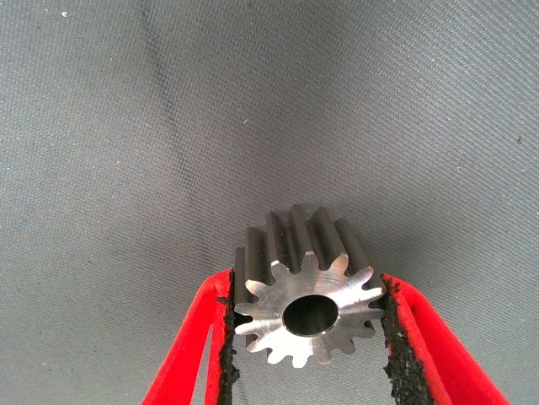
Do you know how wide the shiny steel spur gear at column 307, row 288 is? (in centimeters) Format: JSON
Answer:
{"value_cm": 3.8}
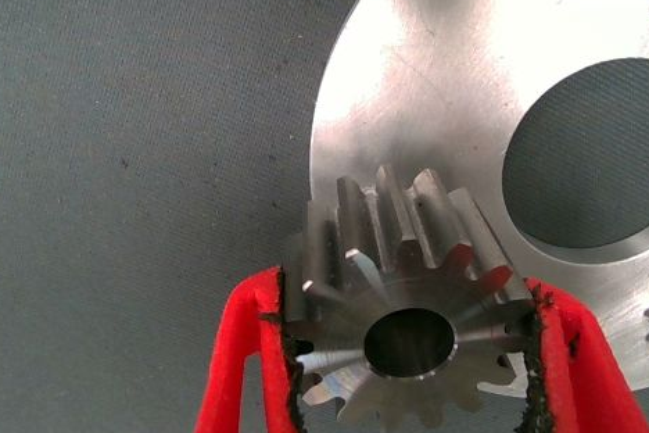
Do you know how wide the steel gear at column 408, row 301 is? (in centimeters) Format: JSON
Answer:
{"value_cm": 3.6}
